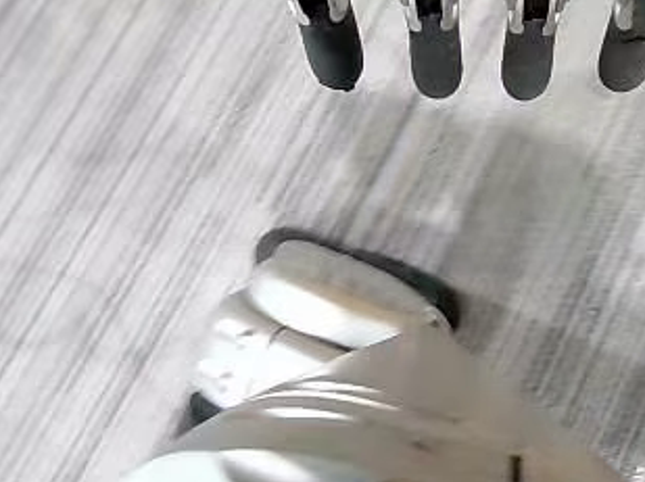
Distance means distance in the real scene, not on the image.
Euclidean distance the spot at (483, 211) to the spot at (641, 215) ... 14.4cm
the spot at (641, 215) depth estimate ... 51.5cm
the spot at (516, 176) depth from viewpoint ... 52.4cm
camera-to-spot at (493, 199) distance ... 52.7cm
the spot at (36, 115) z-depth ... 56.6cm
